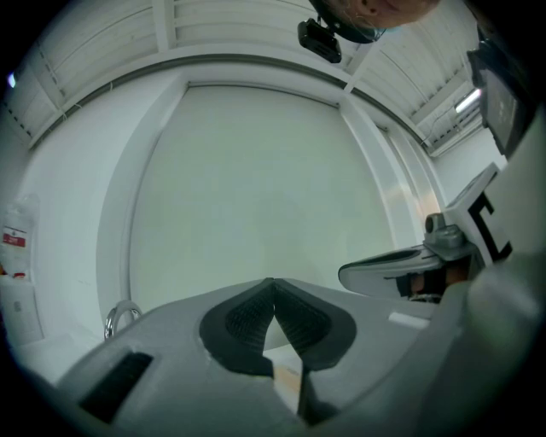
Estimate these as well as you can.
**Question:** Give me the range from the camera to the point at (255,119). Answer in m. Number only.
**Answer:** 0.725

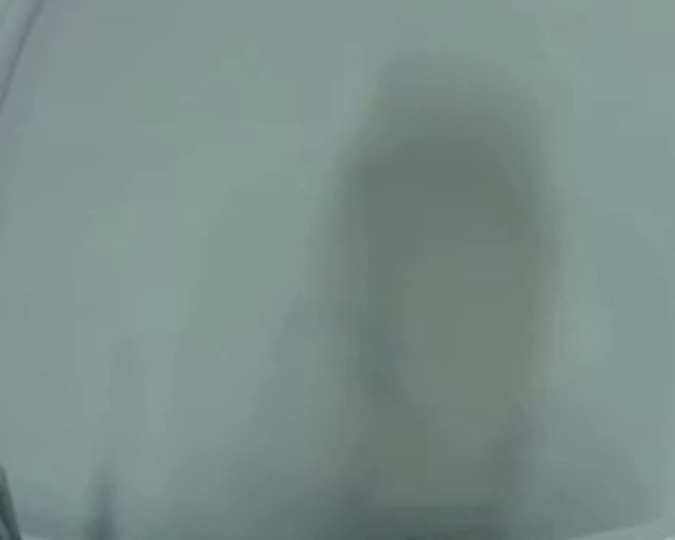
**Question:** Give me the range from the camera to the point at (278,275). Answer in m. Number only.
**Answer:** 0.356

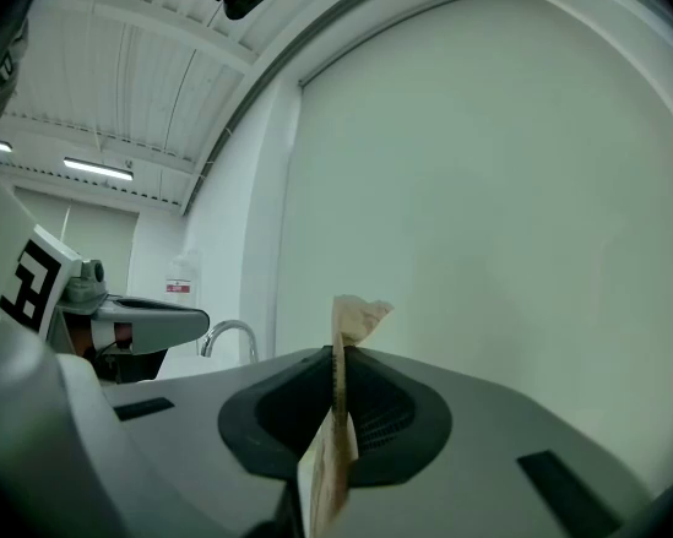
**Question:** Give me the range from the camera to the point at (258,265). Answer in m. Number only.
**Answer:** 0.727

